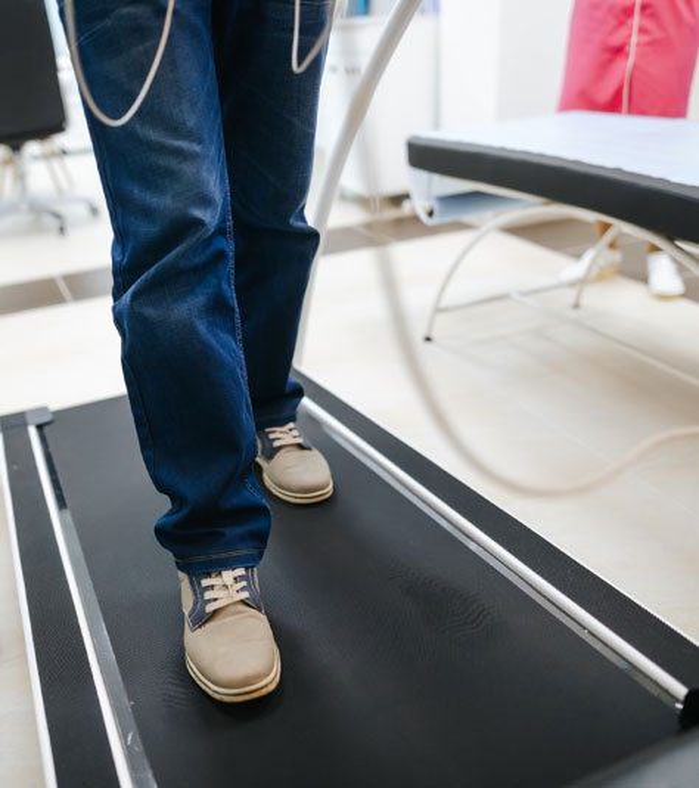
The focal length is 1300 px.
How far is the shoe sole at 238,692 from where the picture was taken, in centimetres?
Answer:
140.3 centimetres
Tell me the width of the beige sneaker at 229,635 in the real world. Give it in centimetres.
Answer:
9.7 centimetres
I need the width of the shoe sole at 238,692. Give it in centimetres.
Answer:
8.8 centimetres
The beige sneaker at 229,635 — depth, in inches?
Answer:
56.4 inches
